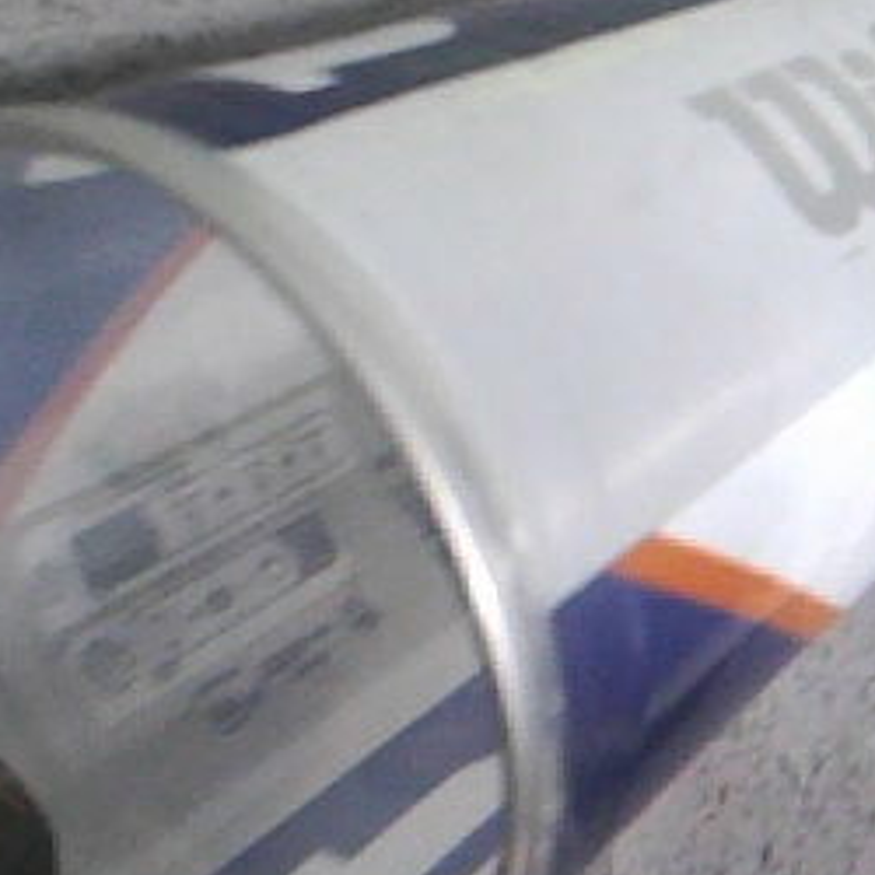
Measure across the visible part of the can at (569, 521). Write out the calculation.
Physical span ≈ 6.8 cm
Opposite edges: (455, 16), (635, 808)
Span in pixels = √((635 - 455)² + (808 - 16)²) = 812 px
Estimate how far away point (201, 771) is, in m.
0.170
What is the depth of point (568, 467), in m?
0.118
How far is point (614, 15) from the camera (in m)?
0.156
